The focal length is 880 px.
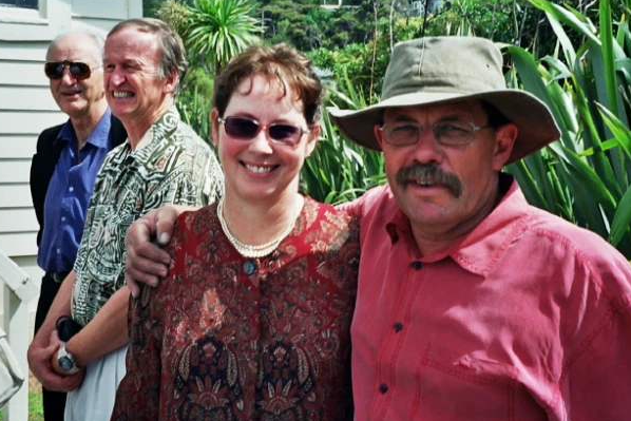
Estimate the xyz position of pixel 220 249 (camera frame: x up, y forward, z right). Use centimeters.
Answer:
(-10, 229, -25)

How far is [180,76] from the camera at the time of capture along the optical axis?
3.23 m

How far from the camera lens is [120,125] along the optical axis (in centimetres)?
409

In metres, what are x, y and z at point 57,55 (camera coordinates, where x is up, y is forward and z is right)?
(0.75, 4.22, -1.24)

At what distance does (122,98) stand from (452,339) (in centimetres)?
161

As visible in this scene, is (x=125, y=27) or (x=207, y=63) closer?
(x=125, y=27)

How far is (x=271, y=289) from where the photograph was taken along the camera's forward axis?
7.34ft

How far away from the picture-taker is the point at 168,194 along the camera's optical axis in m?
2.73

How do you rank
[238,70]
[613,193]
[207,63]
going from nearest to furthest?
[238,70] → [613,193] → [207,63]

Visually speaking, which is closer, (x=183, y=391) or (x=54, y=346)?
(x=183, y=391)

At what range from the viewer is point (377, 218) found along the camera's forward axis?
2304 millimetres

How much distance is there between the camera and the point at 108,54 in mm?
3155

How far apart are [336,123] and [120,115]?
99 centimetres

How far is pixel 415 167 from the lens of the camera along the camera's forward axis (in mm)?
2027

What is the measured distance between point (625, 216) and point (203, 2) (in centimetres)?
3040

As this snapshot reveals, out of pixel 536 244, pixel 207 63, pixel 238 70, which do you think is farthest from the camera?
pixel 207 63

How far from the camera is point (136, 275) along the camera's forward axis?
7.58ft

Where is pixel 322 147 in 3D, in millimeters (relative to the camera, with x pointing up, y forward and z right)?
(379, 5283, 41)

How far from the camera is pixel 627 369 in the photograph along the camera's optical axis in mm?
1825

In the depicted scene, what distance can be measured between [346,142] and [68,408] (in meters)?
2.84

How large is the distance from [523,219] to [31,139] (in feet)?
23.9

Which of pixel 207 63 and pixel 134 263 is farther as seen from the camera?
pixel 207 63

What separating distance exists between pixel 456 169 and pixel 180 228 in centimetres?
78
